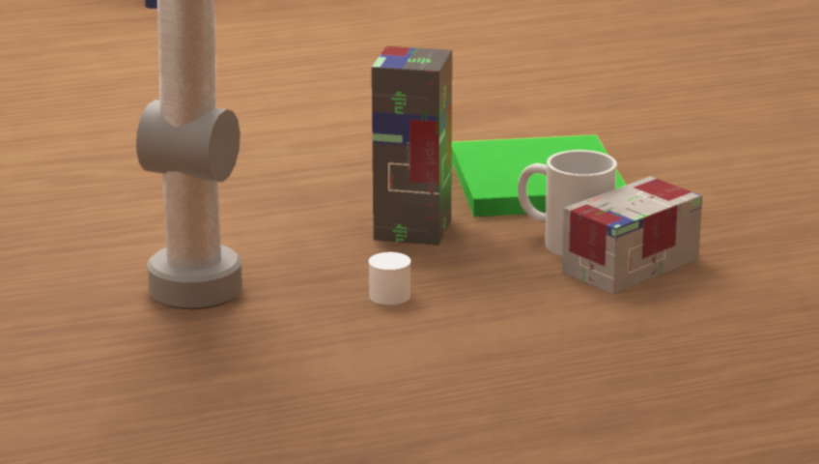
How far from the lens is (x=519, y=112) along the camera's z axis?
2.559 metres

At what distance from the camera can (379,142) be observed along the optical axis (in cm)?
215.8

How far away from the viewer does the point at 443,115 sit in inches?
84.91

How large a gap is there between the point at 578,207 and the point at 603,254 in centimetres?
5.8

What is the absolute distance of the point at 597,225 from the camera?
2067mm

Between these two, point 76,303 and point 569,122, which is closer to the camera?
point 76,303

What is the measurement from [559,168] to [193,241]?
1.315ft

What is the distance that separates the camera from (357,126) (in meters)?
2.518

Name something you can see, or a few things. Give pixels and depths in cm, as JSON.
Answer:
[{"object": "cylinder", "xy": [389, 278], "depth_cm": 204.7}]

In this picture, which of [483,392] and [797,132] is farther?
[797,132]

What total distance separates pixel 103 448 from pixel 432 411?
0.288 metres

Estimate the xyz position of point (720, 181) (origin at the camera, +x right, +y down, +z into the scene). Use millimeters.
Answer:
(348, -57, 2352)

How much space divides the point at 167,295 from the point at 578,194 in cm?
42.7

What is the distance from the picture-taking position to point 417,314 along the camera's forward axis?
6.683 ft

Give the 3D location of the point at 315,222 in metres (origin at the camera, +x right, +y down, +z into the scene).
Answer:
(-0.101, -0.010, 2.247)

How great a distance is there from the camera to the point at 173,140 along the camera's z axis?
78.43 inches

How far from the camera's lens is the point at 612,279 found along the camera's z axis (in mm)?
2071
